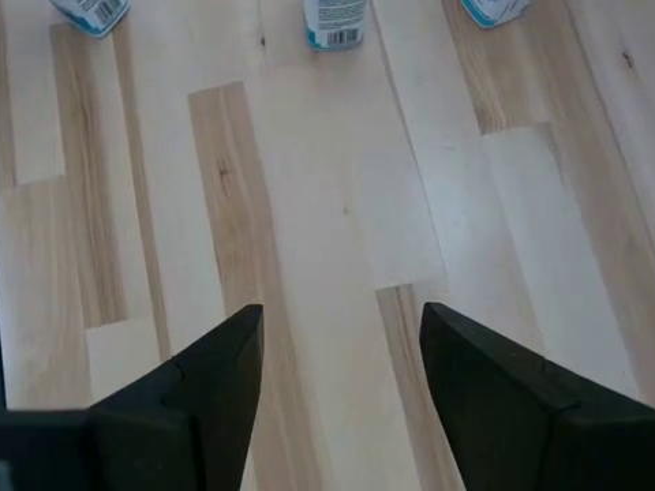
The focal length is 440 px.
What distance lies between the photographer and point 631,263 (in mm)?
265

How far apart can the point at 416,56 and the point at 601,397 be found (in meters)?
0.268

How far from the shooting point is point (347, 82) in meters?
0.287

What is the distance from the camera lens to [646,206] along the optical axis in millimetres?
271

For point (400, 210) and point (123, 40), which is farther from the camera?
point (123, 40)

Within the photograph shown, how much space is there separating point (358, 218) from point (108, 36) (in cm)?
21.2

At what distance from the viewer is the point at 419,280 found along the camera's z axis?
26.4 cm

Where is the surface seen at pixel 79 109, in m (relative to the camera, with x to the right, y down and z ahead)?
(-0.164, -0.090, 0.285)

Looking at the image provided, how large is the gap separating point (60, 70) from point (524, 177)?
310 millimetres

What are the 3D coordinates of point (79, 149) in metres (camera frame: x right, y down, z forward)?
(-0.161, -0.063, 0.280)

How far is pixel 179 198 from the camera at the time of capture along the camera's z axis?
0.899ft

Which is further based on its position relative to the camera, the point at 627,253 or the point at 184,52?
the point at 184,52

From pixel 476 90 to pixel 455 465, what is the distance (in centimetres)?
22.3

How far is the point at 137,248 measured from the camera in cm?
26.8

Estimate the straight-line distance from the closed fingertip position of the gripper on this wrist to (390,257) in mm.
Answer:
161

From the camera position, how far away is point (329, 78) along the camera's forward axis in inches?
11.34

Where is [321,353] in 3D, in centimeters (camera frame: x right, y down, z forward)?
(-0.4, 6.3, 25.7)

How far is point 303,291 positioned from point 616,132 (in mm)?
214

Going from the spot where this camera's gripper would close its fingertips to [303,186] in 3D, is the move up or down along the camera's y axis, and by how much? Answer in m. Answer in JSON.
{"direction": "up", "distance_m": 0.056}

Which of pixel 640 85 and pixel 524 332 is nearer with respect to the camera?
pixel 524 332

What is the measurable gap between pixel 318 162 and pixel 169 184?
95 millimetres

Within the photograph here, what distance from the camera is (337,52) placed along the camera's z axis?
0.956 ft

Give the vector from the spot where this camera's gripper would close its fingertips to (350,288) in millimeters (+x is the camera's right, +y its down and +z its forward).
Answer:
(9, 6, 154)

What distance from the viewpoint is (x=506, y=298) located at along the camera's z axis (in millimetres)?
262

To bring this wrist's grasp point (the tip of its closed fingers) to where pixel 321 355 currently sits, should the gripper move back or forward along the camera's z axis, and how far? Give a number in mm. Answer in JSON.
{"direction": "forward", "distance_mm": 147}
